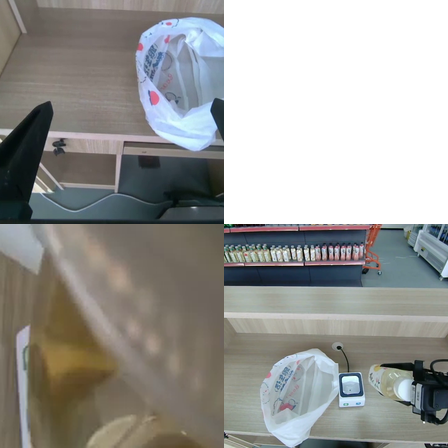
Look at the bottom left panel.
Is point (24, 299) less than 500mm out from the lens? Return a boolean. True
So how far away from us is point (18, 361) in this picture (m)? 0.348m.
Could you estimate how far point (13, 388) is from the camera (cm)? It's about 35.0cm away.
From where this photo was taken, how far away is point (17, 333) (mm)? About 368mm from the camera.
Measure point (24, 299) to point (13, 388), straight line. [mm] Straight line: 73mm.
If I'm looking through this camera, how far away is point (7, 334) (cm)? About 36.4cm from the camera.
